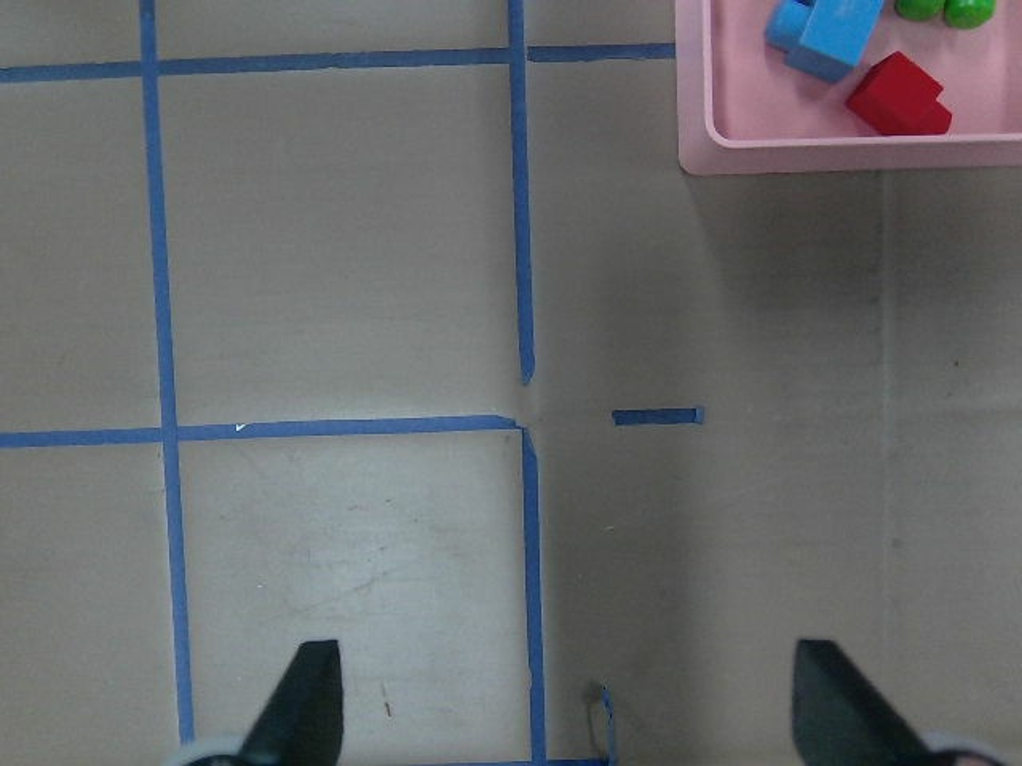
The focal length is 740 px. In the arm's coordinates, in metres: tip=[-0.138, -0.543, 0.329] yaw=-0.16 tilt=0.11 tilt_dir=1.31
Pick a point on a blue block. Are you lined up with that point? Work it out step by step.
Blue block: pixel (823, 31)
Where the gripper would land: (533, 467)
Error right in the picture ≈ 0.179 m
Error up in the picture ≈ 0.267 m
Picture right, in the arm's axes = (cos(yaw), sin(yaw)) = (cos(-0.16), sin(-0.16)) = (0.987, -0.159)
Picture up, in the arm's axes = (-sin(yaw), cos(yaw)) = (0.159, 0.987)
Move = error right × picture right + error up × picture up = 0.179 × (0.987, -0.159) + 0.267 × (0.159, 0.987) = (0.219, 0.235) m
New position = tip + move = (-0.138, -0.543) + (0.219, 0.235) = (0.081, -0.308) m
Distance to move = √(0.219² + 0.235²) = 0.321 m
Lined up (within 0.02 m)? 0.321 ≥ 0.02, so no
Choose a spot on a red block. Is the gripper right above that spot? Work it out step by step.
Red block: pixel (899, 94)
Where the gripper would land: (533, 467)
Error right in the picture ≈ 0.227 m
Error up in the picture ≈ 0.229 m
Picture right, in the arm's axes = (cos(yaw), sin(yaw)) = (cos(-0.16), sin(-0.16)) = (0.987, -0.159)
Picture up, in the arm's axes = (-sin(yaw), cos(yaw)) = (0.159, 0.987)
Move = error right × picture right + error up × picture up = 0.227 × (0.987, -0.159) + 0.229 × (0.159, 0.987) = (0.260, 0.190) m
New position = tip + move = (-0.138, -0.543) + (0.260, 0.190) = (0.122, -0.353) m
Distance to move = √(0.260² + 0.190²) = 0.322 m
Lined up (within 0.02 m)? 0.322 ≥ 0.02, so no
